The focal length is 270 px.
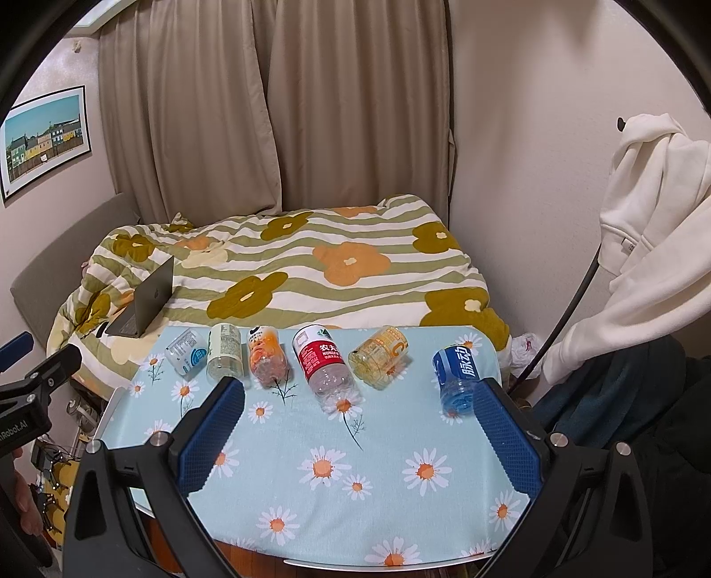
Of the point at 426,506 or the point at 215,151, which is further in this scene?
the point at 215,151

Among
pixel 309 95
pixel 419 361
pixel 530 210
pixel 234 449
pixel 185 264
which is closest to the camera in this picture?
pixel 234 449

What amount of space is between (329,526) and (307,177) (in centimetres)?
163.6

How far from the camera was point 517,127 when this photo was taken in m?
0.69

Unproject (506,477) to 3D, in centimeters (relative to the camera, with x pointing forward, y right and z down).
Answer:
(26.9, 20.1, 23.4)

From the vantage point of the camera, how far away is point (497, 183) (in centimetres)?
92.8

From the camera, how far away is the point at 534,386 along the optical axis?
74.9 centimetres

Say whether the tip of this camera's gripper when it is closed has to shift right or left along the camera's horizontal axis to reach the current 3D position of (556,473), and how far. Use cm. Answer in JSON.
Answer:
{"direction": "right", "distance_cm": 5.5}

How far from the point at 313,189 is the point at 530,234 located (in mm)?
1237

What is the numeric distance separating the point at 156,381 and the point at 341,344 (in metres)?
0.38

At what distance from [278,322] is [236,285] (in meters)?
0.34

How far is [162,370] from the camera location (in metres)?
0.44

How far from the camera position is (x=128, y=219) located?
1.32m

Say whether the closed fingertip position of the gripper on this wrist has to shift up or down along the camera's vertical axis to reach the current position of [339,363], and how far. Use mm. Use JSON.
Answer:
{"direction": "down", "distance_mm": 50}

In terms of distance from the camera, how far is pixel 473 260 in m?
1.26

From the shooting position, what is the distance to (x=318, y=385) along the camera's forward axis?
1.246ft

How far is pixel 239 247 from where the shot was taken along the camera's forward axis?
3.952ft

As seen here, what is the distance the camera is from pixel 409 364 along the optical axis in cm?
44.5

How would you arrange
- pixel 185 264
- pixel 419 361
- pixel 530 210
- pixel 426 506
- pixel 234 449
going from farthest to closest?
pixel 185 264
pixel 530 210
pixel 419 361
pixel 234 449
pixel 426 506

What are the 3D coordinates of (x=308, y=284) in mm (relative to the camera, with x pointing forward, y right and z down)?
(901, -161, -60)

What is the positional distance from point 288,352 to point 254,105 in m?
1.31

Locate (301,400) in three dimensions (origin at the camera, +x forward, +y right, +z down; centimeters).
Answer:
(39.9, -8.5, 15.1)

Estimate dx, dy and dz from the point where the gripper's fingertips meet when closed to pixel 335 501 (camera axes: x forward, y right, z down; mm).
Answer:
(147, -28, 212)

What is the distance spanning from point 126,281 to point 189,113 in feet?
3.41

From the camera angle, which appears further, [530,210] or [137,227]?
[137,227]

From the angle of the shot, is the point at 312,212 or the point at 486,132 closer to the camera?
the point at 486,132

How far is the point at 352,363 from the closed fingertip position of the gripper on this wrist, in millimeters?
296
